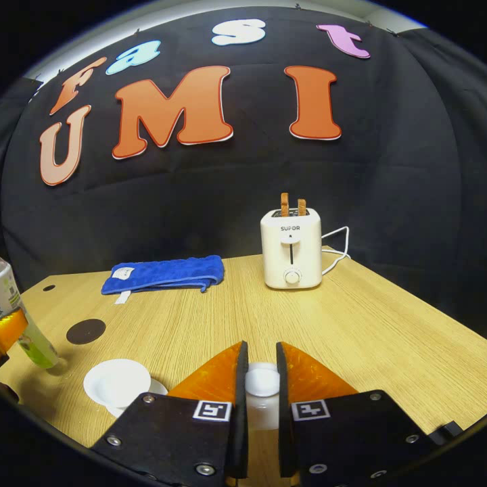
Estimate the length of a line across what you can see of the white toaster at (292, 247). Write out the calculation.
Actual size ≈ 12.3 cm
Edge pixels: (261, 249), (320, 247)
Apparent size = √((320 − 261)² + (249 − 247)²) = 59 px
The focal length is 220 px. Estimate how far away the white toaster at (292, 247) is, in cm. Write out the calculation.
Depth = focal length × actual size ÷ apparent size = 220 × 12.3 ÷ 59 = 45.9 cm
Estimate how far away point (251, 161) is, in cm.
59.4
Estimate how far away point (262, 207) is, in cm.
65.5
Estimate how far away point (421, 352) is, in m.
0.199
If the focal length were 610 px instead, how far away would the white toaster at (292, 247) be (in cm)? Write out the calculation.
Depth = focal length × actual size ÷ apparent size = 610 × 12.3 ÷ 59 = 127.2 cm
